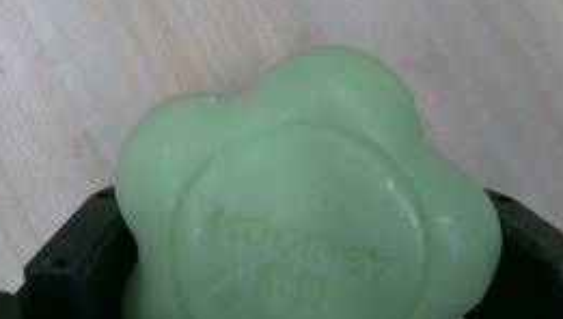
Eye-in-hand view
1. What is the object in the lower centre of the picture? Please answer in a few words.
A flower-shaped item, probably soap.
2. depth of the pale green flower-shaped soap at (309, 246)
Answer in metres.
about 0.067 m
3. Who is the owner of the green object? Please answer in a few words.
The photo cannot tell.
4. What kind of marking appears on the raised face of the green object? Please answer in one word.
Lettering
